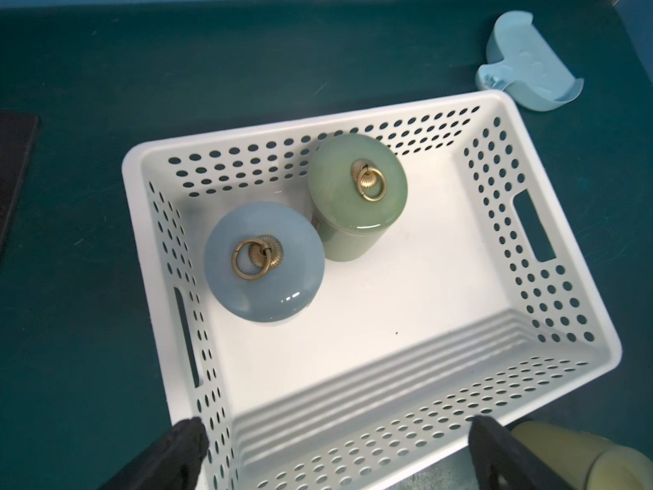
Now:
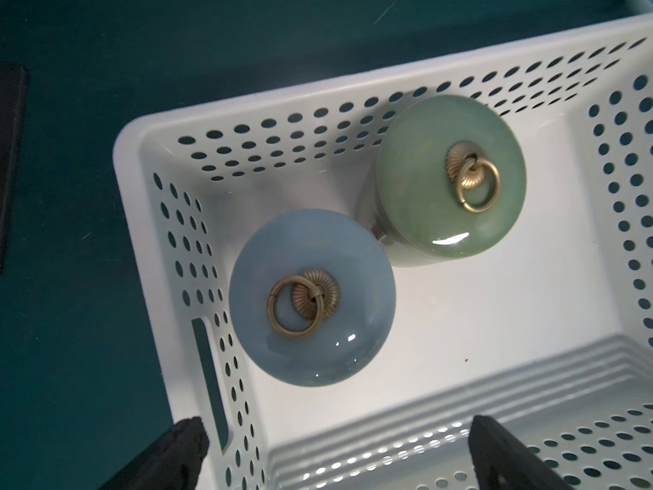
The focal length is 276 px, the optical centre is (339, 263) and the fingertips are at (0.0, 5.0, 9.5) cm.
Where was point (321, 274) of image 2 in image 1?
[269, 238]
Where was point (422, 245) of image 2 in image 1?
[340, 225]
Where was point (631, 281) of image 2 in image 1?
[508, 266]
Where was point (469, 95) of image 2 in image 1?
[374, 137]
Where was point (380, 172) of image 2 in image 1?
[310, 179]
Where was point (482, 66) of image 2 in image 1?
[376, 118]
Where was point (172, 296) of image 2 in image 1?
[161, 265]
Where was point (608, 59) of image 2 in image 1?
[461, 118]
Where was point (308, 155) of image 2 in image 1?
[264, 178]
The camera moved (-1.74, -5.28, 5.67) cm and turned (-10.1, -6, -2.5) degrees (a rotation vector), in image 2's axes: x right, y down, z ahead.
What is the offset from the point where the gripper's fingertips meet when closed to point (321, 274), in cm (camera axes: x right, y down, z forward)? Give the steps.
Same point in image 1: (269, 238)
Lens distortion: small
Without the rotation = (269, 238) rotated by (10.1, 6, 2.5) degrees = (300, 186)
Parallax in y = 186 - 274 = -88 px
Pixels from centre = 186 - 263 = -77 px
Depth = (focal length * move down - pixels from centre * move ahead) / parallax = (276 * (-5.28) - (-77) * 5.67) / (-88) = (-1457.28 - (-436.59)) / (-88) = -1020.69 / (-88) = 11.6 cm
Right of the camera = (x - centre x) * depth / focal length = (321 - 339) * 11.6 / 276 = -0.8 cm
Down from the camera = (y - centre y) * depth / focal length = (274 - 263) * 11.6 / 276 = 0.5 cm
From the fingertips = (right, down, depth) - fingertips = (-0.8, 0.5, 11.6) - (0.0, 5.0, 9.5) = (-0.8, -4.5, 2.1) cm
Would closing now pinch that exact spot? no
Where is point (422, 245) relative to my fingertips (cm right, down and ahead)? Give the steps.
Same point in image 1: (340, 225)
Lens distortion: small
Without the rotation = (340, 225) rotated by (10.1, 6, 2.5) degrees = (373, 174)
Parallax in y = 174 - 245 = -71 px
Pixels from centre = 174 - 263 = -89 px
Depth = (focal length * move down - pixels from centre * move ahead) / parallax = (276 * (-5.28) - (-89) * 5.67) / (-71) = (-1457.28 - (-504.63)) / (-71) = -952.65 / (-71) = 13.4 cm
Right of the camera = (x - centre x) * depth / focal length = (422 - 339) * 13.4 / 276 = 4.0 cm
Down from the camera = (y - centre y) * depth / focal length = (245 - 263) * 13.4 / 276 = -0.9 cm
From the fingertips = (right, down, depth) - fingertips = (4.0, -0.9, 13.4) - (0.0, 5.0, 9.5) = (4.0, -5.9, 3.9) cm
Would closing now pinch that exact spot? no
